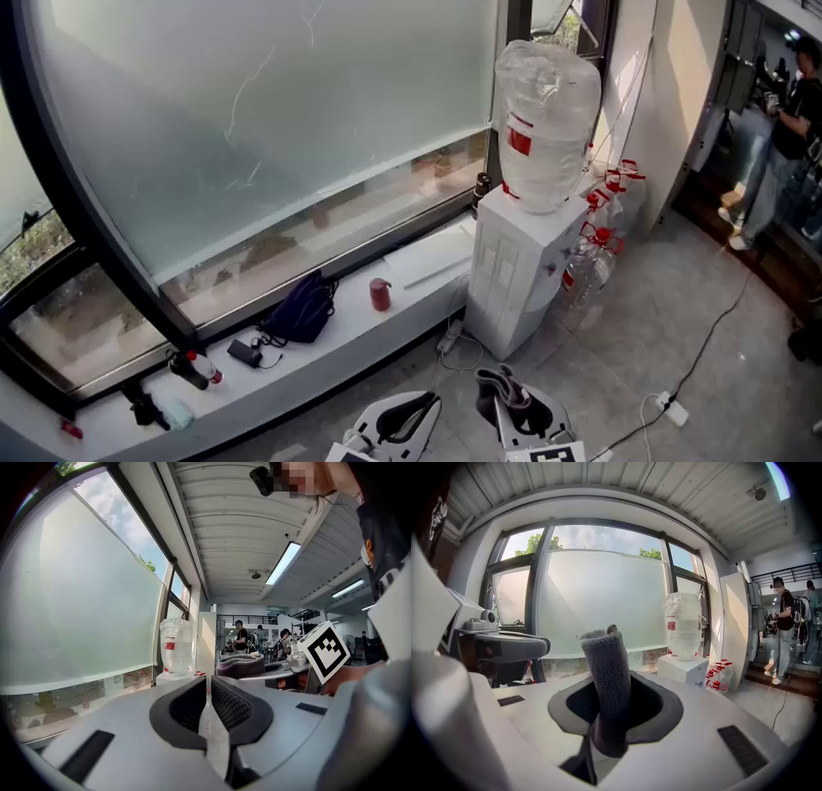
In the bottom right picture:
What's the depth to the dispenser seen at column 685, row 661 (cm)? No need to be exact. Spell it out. Fifty-eight centimetres
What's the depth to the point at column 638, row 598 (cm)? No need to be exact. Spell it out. One hundred fifteen centimetres
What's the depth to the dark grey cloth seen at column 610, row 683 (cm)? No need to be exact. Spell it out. Seven centimetres
